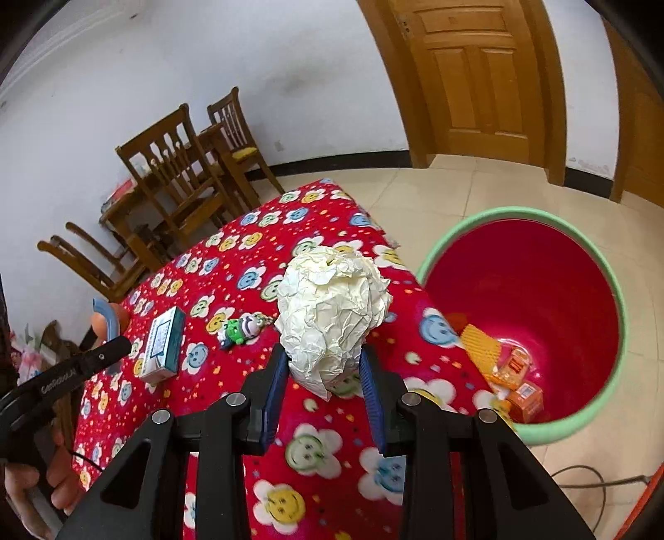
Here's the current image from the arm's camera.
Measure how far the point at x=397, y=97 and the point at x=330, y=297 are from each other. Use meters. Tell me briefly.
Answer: distance from the point at x=397, y=97 to the point at x=330, y=297 is roughly 1.53 m
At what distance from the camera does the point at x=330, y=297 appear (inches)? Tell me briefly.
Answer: The estimated depth of the point at x=330, y=297 from the camera is 4 in.
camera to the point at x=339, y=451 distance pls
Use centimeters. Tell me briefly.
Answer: The range from the camera to the point at x=339, y=451 is 13 cm.
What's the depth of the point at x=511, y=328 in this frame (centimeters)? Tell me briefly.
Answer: The distance between the lens and the point at x=511, y=328 is 34 cm.
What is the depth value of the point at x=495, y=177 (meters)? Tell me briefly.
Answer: The camera is separated from the point at x=495, y=177 by 1.13 m.
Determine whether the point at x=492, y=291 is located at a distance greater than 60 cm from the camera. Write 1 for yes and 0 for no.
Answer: 0
